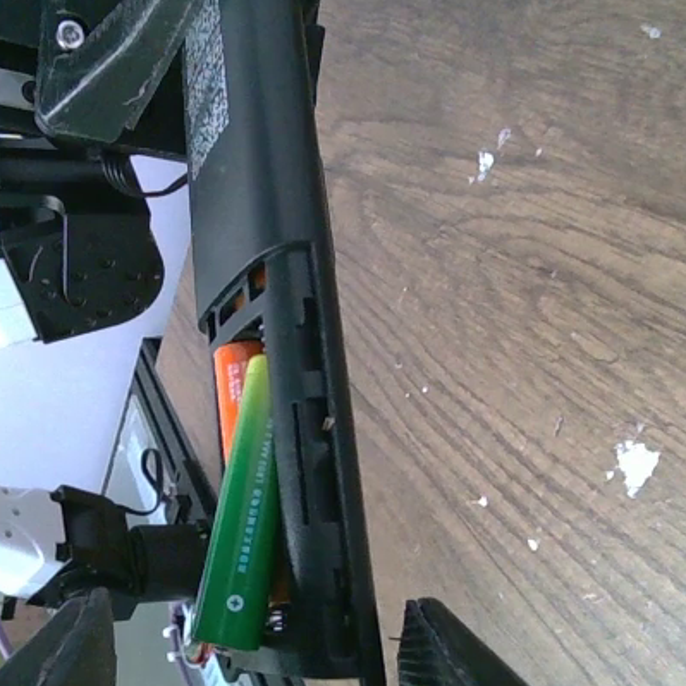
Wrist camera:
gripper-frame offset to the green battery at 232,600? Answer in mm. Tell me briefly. Should be 7 mm to the left, 7 mm up and 0 mm back.
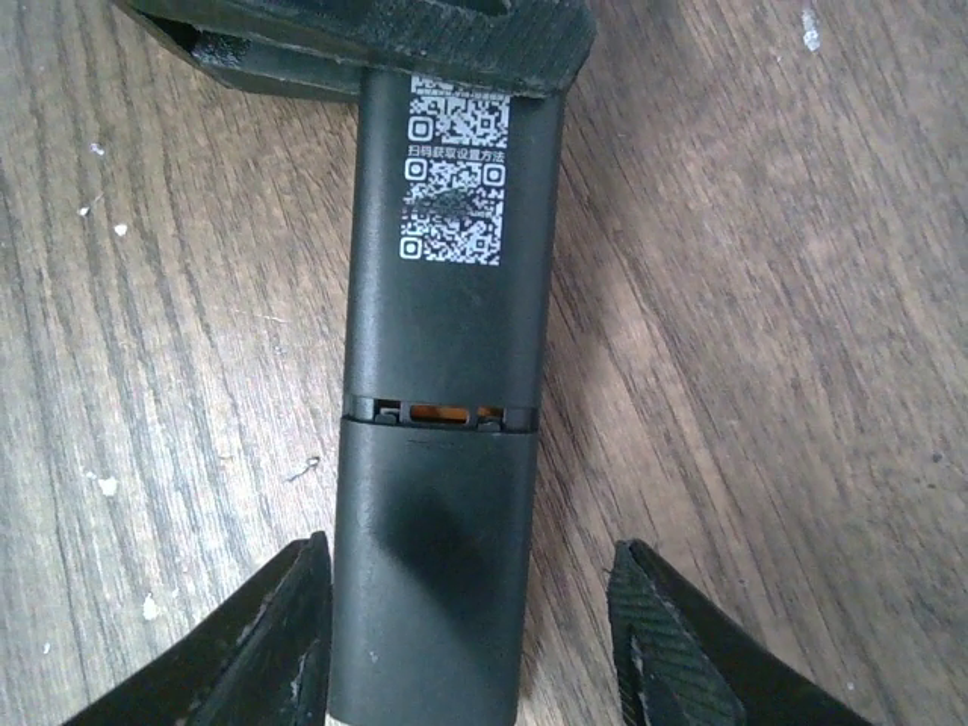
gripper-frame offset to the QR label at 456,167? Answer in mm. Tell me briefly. Should be 7 mm to the left, 58 mm up and 43 mm forward.
